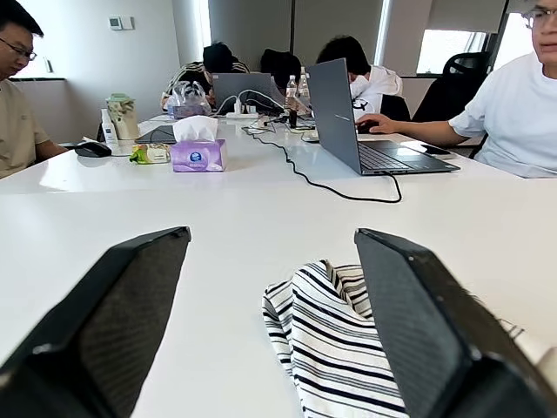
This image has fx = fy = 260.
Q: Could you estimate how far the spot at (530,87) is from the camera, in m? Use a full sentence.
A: From the lens, the spot at (530,87) is about 0.757 m away.
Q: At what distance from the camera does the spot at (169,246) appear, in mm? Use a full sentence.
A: The camera is separated from the spot at (169,246) by 84 mm.
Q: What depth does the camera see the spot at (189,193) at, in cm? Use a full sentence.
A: Looking through the camera, the spot at (189,193) is about 52.0 cm away.
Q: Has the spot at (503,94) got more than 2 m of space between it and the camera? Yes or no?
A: no
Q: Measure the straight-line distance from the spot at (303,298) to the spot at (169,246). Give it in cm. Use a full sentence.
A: The straight-line distance between the spot at (303,298) and the spot at (169,246) is 15.8 cm.
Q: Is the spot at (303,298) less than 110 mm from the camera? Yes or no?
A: no
